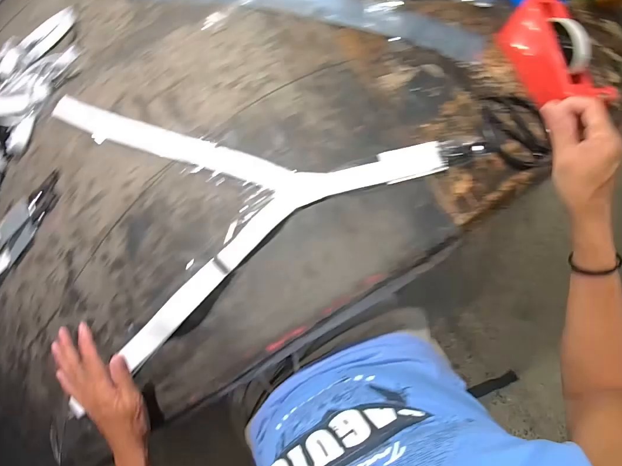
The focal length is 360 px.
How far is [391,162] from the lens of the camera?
0.419 metres

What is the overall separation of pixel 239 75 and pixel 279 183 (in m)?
0.175

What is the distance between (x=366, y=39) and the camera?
0.457 metres

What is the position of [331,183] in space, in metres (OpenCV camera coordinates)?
(0.024, -0.058, 0.419)

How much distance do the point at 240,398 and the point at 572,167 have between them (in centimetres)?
52.6

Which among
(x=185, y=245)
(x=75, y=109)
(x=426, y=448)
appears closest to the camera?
(x=426, y=448)

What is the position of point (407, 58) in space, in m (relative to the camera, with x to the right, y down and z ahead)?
(0.127, -0.250, 0.456)

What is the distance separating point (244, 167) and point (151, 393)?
0.998ft

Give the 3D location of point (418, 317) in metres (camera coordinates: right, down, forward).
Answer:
(0.156, 0.126, 0.504)

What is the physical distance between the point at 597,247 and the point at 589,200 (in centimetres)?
4.8

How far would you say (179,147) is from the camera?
447 millimetres

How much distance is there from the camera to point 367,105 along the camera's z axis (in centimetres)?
44.5

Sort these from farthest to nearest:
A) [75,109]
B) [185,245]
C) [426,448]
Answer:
[75,109]
[185,245]
[426,448]

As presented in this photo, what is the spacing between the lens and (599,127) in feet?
0.734

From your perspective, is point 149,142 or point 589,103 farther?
point 149,142

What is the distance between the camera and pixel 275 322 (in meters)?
0.400

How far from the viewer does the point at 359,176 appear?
0.417 meters

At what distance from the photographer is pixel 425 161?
41.2 cm

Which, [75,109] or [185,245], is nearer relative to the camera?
[185,245]

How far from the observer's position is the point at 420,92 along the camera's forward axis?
445 millimetres

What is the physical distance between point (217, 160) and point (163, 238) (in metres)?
0.117

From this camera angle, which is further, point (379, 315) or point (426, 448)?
point (379, 315)

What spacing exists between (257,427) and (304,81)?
0.457 meters
